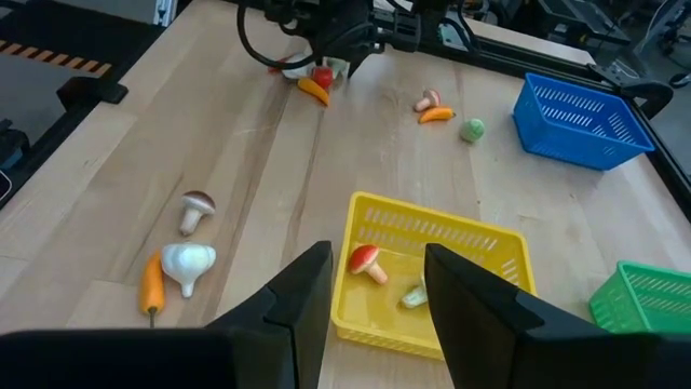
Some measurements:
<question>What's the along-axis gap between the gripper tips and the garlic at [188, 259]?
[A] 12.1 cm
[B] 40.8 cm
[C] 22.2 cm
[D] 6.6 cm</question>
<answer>A</answer>
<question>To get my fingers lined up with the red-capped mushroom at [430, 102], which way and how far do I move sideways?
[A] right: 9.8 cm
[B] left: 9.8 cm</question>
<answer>A</answer>
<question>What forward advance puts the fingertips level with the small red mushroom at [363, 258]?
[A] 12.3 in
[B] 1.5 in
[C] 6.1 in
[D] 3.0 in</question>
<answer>C</answer>
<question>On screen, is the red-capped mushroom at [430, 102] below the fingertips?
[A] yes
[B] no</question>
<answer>B</answer>
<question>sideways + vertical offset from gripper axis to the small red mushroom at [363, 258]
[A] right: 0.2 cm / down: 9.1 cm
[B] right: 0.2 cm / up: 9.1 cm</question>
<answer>A</answer>
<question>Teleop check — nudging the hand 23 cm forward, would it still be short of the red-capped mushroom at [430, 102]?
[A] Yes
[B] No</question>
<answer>A</answer>
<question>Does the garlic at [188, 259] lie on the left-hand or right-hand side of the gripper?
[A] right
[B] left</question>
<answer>B</answer>
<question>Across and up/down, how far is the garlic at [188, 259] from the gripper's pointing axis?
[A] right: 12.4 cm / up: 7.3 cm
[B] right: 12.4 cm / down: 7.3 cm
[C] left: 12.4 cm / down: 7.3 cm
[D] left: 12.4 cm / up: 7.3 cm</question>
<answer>C</answer>
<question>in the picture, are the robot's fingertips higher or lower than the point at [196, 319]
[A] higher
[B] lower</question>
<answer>A</answer>
